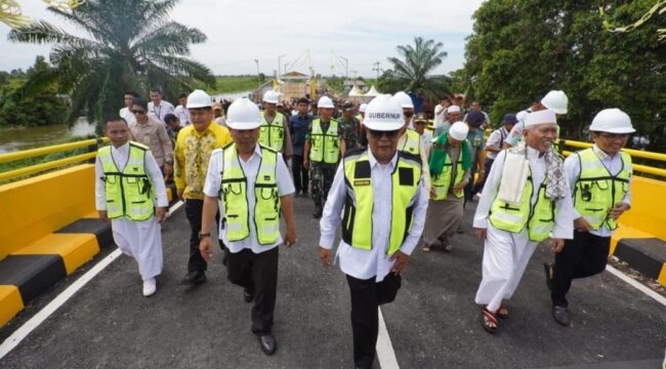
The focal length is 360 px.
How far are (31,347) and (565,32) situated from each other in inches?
648

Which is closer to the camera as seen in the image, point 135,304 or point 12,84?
point 135,304

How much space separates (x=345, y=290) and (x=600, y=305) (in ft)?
8.24

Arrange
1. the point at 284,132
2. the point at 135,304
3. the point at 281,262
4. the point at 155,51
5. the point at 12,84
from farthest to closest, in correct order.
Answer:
the point at 12,84 > the point at 155,51 > the point at 284,132 > the point at 281,262 > the point at 135,304

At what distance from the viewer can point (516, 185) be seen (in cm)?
290

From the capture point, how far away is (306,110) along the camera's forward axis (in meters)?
7.38

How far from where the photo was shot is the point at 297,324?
3182 millimetres

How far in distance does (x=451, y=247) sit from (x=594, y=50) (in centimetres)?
1161

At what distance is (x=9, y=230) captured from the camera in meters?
3.80

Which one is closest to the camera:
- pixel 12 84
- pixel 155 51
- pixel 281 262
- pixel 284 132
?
pixel 281 262

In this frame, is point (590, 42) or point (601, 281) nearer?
point (601, 281)

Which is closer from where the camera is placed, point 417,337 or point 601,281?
point 417,337

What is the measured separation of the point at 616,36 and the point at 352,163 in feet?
40.5

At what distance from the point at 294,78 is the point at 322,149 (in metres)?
65.2

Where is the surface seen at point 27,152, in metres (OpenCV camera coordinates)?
(-3.34, -0.35, 3.95)

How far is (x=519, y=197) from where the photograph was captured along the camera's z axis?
2.90 metres

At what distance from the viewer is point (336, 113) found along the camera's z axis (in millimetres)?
10992

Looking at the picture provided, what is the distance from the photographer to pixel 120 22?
14297 mm

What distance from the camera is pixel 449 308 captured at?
347cm

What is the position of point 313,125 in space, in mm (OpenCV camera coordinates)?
(-336, -990, 6074)

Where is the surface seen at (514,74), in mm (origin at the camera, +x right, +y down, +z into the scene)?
(7188, -4353, 14289)

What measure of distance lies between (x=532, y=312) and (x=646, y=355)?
0.83 metres

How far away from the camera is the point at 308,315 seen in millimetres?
3316
